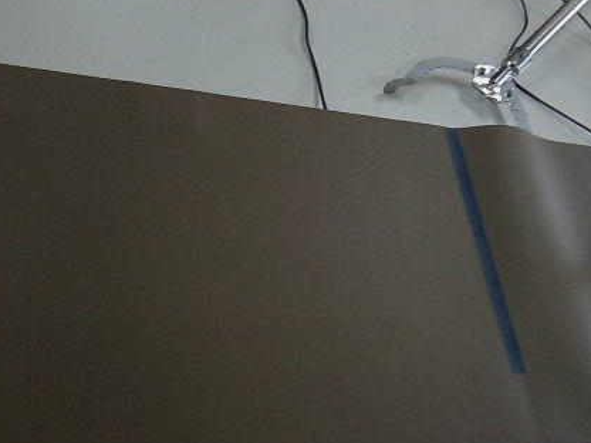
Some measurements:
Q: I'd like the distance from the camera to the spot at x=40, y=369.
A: The estimated depth of the spot at x=40, y=369 from the camera is 0.310 m.
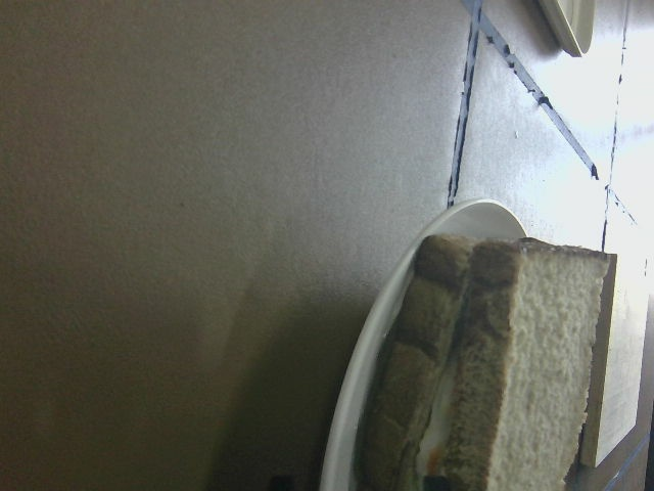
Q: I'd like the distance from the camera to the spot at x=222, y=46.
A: The estimated depth of the spot at x=222, y=46 from the camera is 0.134 m.
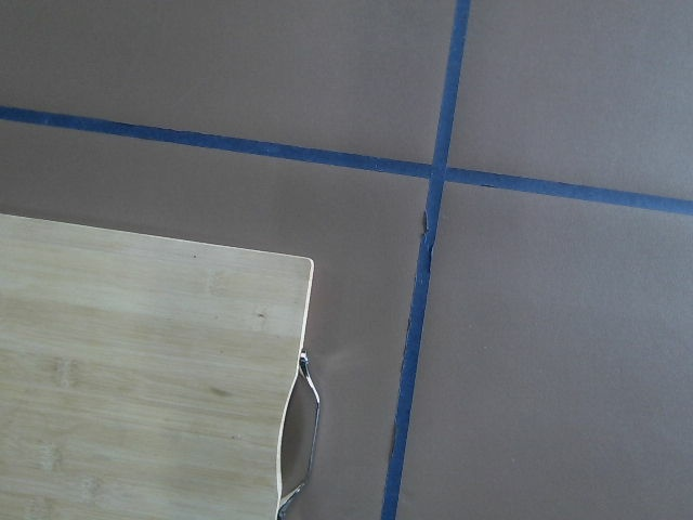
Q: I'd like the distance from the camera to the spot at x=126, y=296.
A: The estimated depth of the spot at x=126, y=296 from the camera is 0.344 m.
